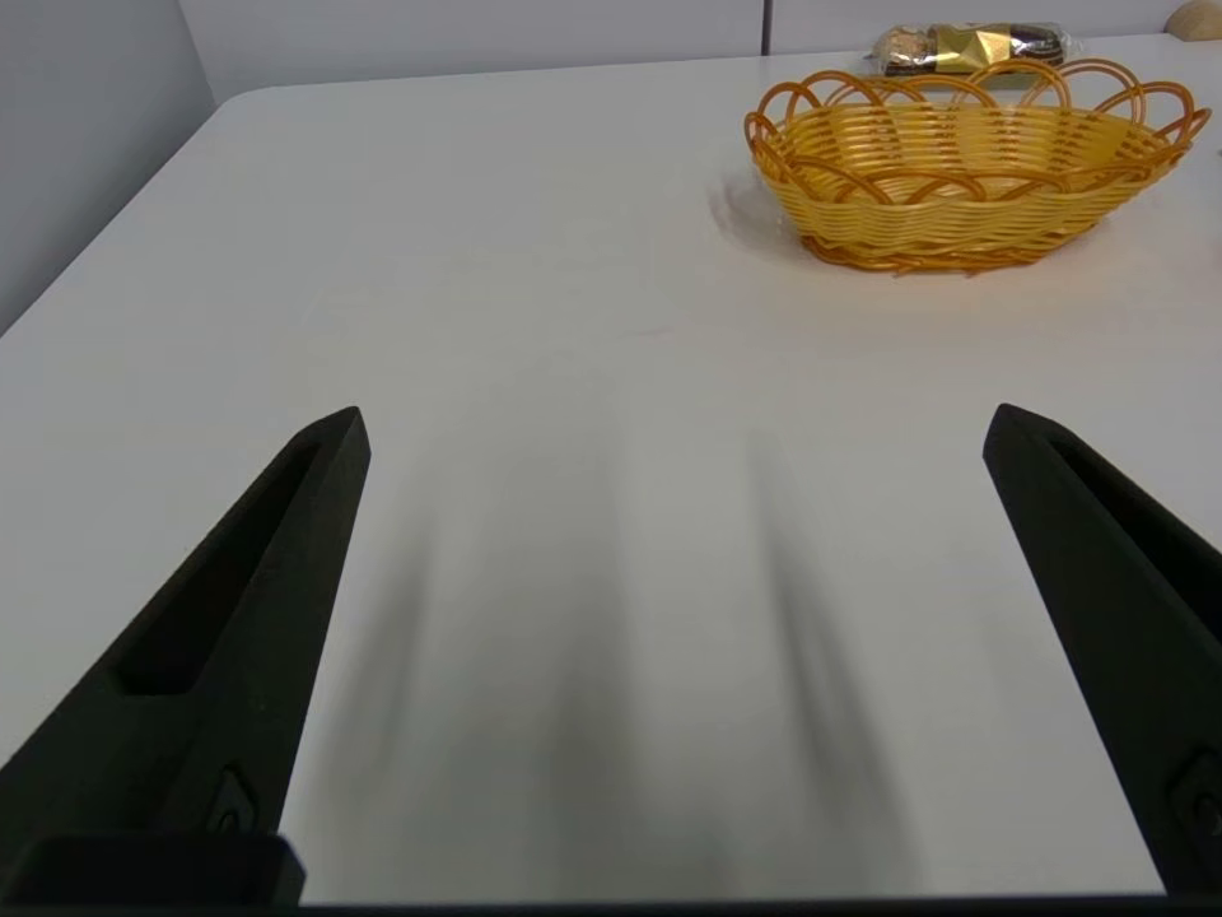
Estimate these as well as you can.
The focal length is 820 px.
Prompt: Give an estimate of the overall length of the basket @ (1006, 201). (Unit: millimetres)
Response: 162

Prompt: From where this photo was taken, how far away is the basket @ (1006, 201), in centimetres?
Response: 30.6

